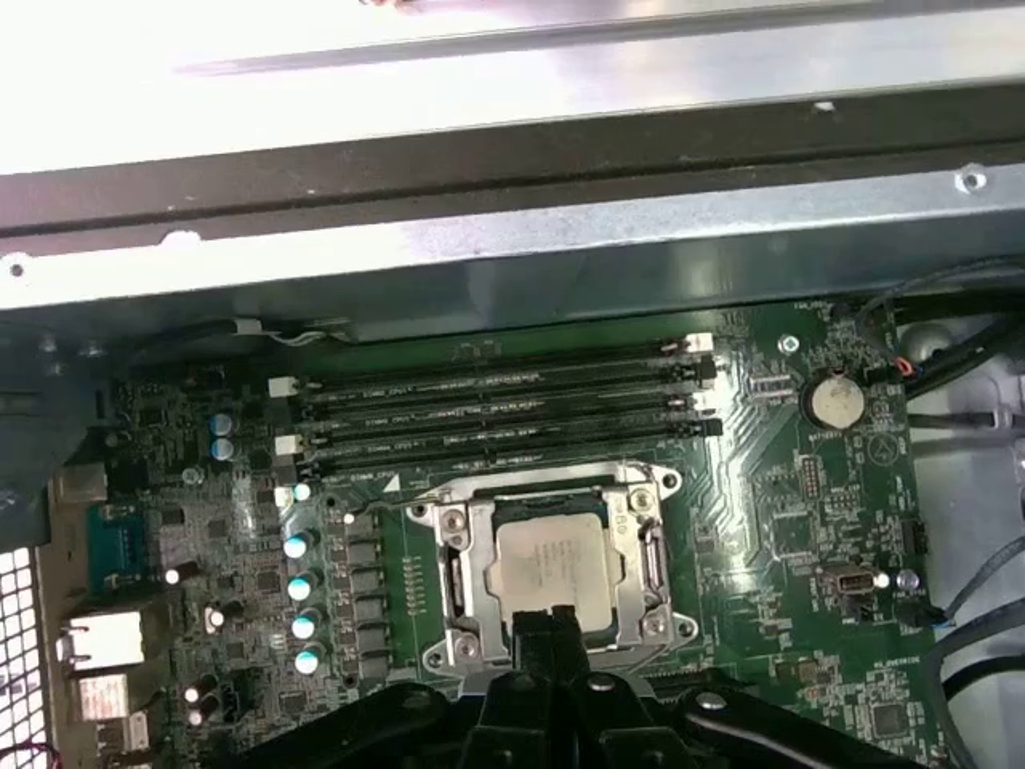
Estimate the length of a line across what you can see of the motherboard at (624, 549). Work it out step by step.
Real size ≈ 30.2 cm
Opposite edges: (93, 589), (922, 528)
Size in pixels = √((922 - 93)² + (589 - 528)²) = 831 px
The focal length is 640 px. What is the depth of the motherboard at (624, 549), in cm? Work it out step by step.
Depth = focal length × real size / size in pixels = 640 × 30.2 / 831 = 23.3 cm
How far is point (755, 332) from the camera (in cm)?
24.2
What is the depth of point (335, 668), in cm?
23.2
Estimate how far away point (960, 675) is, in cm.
24.6
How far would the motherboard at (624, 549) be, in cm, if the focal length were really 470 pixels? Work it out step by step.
Depth = focal length × real size / size in pixels = 470 × 30.2 / 831 = 17.1 cm
